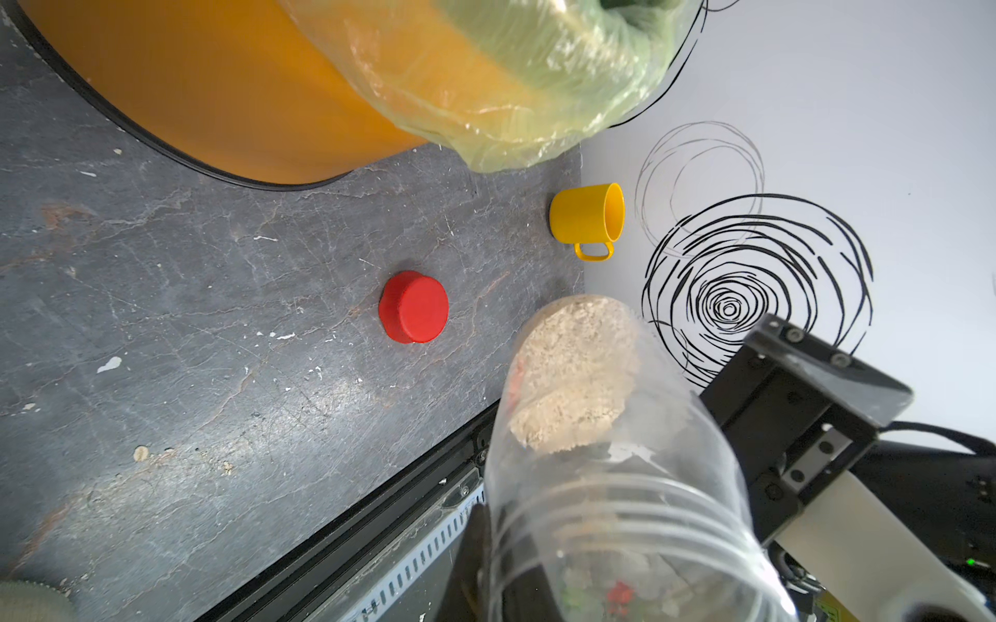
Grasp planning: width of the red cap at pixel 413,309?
Roughly 2.8 in.

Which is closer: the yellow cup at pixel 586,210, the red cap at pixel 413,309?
The red cap.

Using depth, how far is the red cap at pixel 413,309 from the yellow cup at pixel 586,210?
Roughly 12.2 in.

